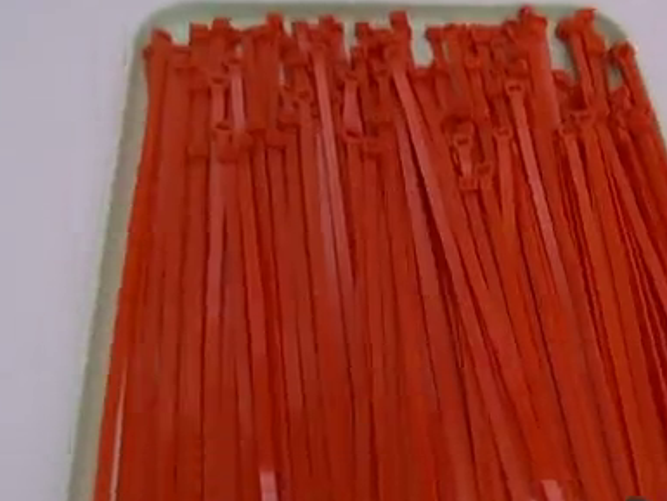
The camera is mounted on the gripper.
Quick one: the spot at pixel <305, 4> nearer the lens than the spot at pixel <551, 351>?
Answer: Nope.
Tell me the distance from the camera to the pale tray @ <115, 281>. (Unit: centimeters) Round it. Number only.
Answer: 29
10cm — is the spot at pixel <650, 444> closer than that to the camera?
Answer: Nope.
From where this photo was taken, how far away is the spot at pixel <453, 380> in centimeters? Round it. Number only.
Answer: 26
What depth does the camera see the spot at pixel <267, 182> at in centimeters? Round it. Number only.
Answer: 32
Depth estimate for the spot at pixel <75, 413>, please. (Unit: centimeters) Round it. Number only.
Answer: 26
